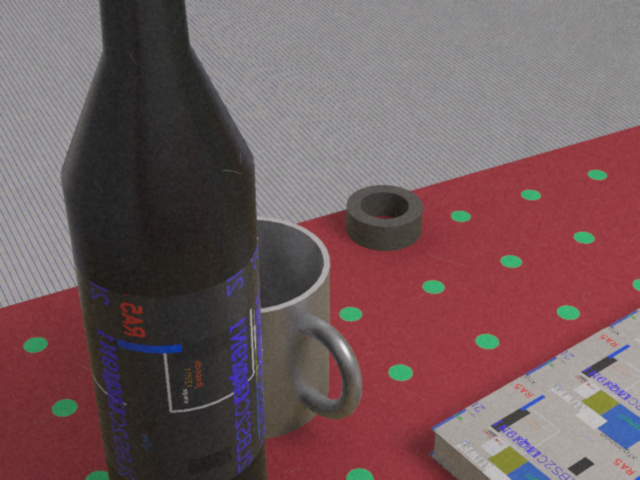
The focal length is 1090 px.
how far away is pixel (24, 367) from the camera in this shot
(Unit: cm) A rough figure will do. 61
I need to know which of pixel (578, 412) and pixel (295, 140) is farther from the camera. pixel (295, 140)
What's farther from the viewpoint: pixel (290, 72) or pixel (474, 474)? pixel (290, 72)
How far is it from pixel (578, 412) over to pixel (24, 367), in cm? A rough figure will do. 30
